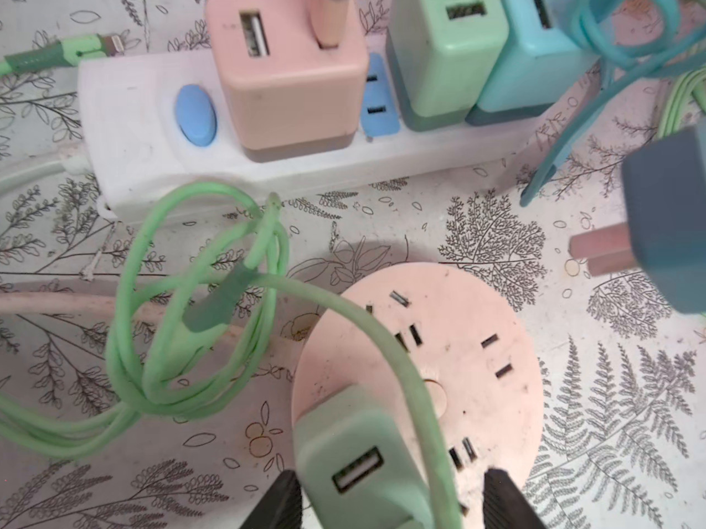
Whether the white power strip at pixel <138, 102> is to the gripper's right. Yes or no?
No.

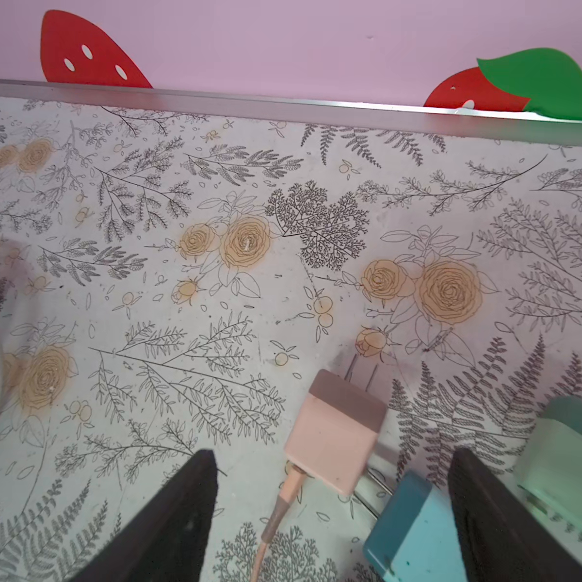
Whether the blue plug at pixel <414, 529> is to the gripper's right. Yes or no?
Yes.

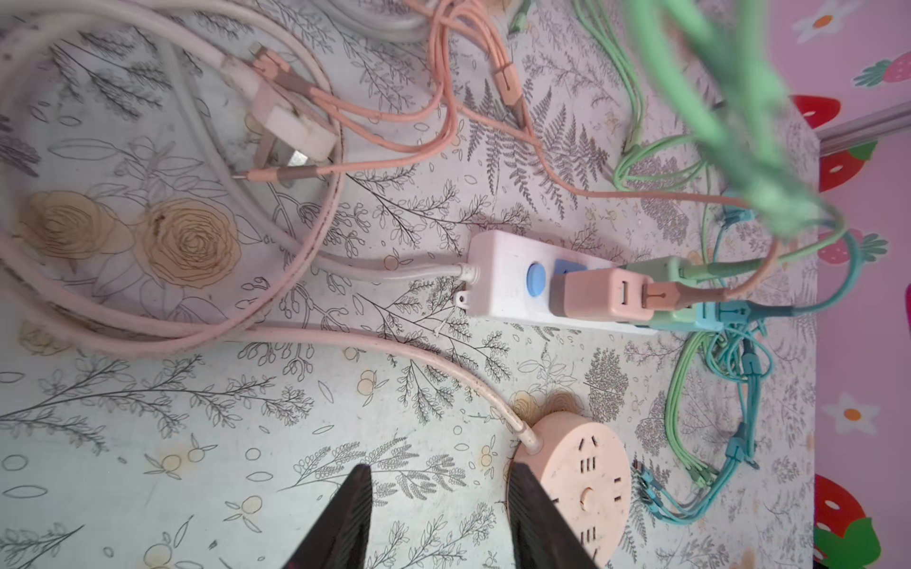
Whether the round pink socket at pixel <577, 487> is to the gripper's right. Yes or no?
Yes.

